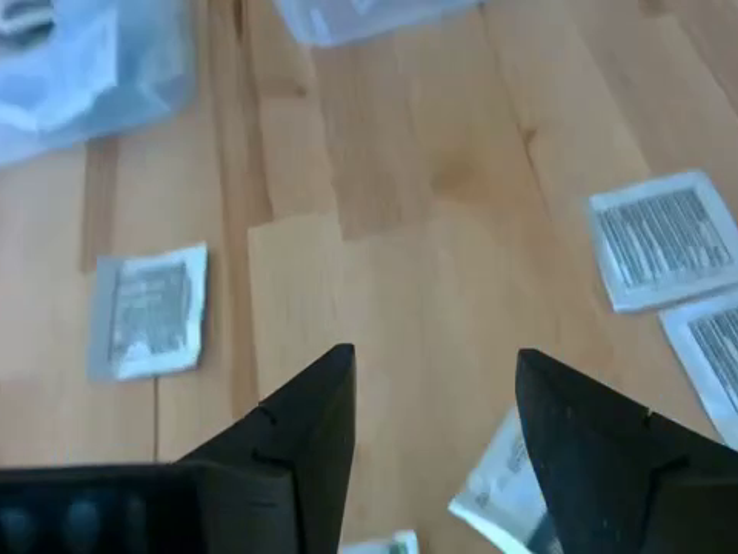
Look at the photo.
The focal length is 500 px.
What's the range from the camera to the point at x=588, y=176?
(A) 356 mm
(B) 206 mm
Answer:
B
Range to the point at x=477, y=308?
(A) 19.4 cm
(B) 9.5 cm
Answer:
A
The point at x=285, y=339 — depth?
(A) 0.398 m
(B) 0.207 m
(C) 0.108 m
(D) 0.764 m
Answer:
B
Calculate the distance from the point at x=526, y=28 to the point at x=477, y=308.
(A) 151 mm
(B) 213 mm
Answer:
A
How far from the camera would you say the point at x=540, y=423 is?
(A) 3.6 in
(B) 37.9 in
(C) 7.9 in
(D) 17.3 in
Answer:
A
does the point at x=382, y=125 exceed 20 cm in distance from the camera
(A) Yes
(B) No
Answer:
A
